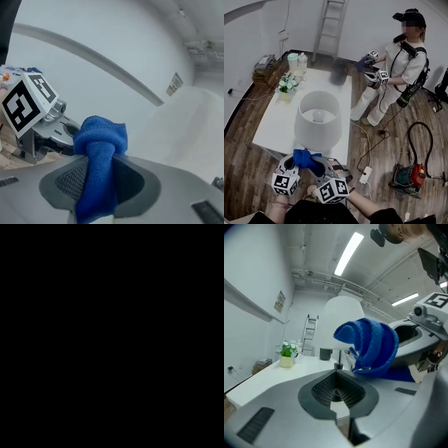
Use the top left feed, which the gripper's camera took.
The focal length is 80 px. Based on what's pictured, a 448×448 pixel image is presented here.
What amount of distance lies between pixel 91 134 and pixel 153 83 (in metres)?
1.839

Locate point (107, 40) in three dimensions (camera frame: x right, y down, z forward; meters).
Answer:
(-0.032, -1.112, 1.105)

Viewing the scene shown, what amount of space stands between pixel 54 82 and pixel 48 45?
2.066ft

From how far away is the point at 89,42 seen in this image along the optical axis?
1.048 metres

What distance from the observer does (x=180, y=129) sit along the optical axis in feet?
6.156

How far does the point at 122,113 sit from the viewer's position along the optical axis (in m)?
1.826

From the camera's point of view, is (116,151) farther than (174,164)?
No

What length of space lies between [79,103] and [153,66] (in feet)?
5.126

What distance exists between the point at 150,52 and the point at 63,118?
72.28 inches

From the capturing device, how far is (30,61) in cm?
92.5

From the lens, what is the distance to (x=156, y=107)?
80.92 inches

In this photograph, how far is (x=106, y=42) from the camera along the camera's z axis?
1119 millimetres

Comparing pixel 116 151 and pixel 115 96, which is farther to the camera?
pixel 115 96

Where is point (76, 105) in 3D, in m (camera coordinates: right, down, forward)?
(-0.657, -0.117, 1.470)

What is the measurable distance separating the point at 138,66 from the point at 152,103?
0.968 meters

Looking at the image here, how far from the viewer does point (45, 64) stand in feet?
3.422

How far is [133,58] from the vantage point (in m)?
1.321

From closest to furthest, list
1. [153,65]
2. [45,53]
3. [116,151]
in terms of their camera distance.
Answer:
[116,151], [45,53], [153,65]

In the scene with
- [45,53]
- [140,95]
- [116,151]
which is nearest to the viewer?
[116,151]

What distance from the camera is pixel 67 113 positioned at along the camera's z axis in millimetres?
1470

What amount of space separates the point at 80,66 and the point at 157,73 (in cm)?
145.8

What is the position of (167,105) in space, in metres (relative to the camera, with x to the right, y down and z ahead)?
(1.379, -0.171, 1.974)
